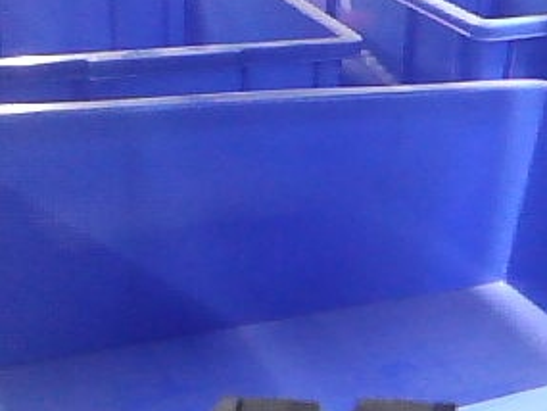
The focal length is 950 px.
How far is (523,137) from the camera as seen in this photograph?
2.326 ft

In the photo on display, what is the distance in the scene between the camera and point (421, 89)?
0.66 metres

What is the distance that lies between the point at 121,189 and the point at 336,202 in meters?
0.16

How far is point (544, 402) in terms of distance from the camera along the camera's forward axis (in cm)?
32.8

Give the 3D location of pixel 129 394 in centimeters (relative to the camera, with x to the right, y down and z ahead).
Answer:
(-8.9, 11.7, 58.2)

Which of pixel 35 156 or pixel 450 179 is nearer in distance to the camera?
pixel 35 156

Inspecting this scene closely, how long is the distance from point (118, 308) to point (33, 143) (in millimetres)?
128

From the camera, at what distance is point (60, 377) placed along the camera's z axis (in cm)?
59.5

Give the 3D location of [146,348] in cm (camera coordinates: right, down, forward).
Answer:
(-8.4, 9.5, 62.6)

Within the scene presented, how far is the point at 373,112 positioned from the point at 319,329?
15.8cm

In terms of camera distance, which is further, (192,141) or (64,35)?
(64,35)

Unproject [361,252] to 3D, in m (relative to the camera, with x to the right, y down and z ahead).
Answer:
(0.066, 0.035, 0.696)

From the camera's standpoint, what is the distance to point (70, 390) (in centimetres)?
58.4

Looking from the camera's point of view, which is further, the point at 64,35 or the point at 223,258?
the point at 64,35

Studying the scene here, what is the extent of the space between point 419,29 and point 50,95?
1.267 ft

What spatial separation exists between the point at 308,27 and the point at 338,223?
25.1 centimetres

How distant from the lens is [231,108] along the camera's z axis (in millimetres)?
615

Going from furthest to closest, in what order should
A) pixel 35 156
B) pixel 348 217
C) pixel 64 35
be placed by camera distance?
1. pixel 64 35
2. pixel 348 217
3. pixel 35 156

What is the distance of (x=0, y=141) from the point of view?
0.56 m

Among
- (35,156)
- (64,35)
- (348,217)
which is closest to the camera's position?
(35,156)

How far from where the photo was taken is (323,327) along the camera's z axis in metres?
0.67

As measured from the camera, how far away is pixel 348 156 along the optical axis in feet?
2.21

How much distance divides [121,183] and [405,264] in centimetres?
22.9
